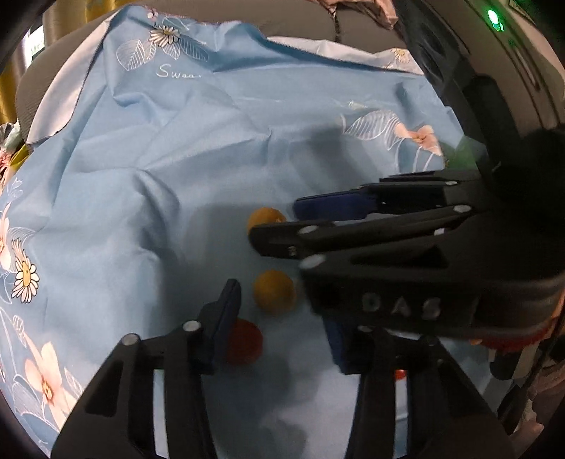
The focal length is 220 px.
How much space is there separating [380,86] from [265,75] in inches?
10.13

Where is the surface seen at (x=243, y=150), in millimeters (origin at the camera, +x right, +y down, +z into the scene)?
(-32, -65, 166)

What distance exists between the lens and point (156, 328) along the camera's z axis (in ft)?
0.29

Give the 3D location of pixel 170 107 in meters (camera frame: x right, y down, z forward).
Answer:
(-0.136, -0.148, 0.204)

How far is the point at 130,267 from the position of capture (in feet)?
0.33

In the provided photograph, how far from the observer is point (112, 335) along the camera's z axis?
9.6 cm

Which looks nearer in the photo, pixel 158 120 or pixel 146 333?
pixel 146 333

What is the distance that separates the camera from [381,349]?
6.2 cm

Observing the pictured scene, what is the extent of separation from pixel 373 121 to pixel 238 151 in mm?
165

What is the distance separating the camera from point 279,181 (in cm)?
18.1

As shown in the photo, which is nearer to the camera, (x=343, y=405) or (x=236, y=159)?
(x=343, y=405)

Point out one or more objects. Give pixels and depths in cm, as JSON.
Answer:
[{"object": "red fruit", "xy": [244, 343], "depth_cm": 10.1}, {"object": "blue floral cloth", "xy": [148, 197], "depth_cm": 12.6}]

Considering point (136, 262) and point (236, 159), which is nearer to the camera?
point (136, 262)

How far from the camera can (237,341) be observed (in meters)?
0.10

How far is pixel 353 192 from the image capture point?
0.13m

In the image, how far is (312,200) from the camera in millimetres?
143

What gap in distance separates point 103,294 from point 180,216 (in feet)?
0.27

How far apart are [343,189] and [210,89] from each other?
21.0 cm
